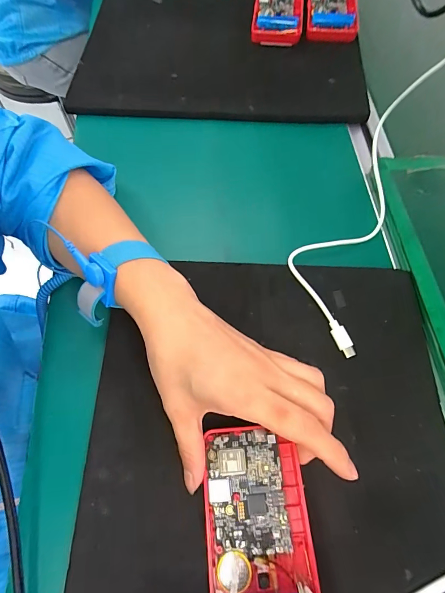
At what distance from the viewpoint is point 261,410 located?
18.5cm

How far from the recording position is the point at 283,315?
0.271m

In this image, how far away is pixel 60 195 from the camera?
24.9cm

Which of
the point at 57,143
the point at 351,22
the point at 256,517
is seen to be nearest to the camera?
the point at 256,517

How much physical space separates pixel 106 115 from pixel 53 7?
0.490 metres

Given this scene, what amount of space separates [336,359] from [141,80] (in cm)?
37.6

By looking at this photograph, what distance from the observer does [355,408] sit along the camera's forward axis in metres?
0.246

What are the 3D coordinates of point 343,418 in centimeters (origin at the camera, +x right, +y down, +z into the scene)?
(8.6, 8.7, 24.3)

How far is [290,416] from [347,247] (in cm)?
18.2

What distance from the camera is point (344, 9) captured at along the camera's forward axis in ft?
1.390

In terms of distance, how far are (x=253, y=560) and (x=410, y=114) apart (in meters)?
0.912

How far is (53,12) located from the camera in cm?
63.3

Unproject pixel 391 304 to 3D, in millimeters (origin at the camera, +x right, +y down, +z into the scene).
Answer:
(139, 7, 279)

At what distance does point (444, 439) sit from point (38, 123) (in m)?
0.396

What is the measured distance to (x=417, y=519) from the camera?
0.219 meters

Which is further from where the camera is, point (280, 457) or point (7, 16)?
point (7, 16)

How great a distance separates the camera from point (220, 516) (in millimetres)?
209

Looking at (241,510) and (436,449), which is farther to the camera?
(436,449)

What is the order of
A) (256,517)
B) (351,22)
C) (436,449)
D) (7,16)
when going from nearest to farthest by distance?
(256,517), (436,449), (351,22), (7,16)

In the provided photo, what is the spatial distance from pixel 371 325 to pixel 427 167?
180 millimetres

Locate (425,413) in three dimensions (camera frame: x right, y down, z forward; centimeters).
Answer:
(14.5, 8.3, 24.5)

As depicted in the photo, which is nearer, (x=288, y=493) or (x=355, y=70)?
(x=288, y=493)

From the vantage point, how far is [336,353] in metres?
0.259
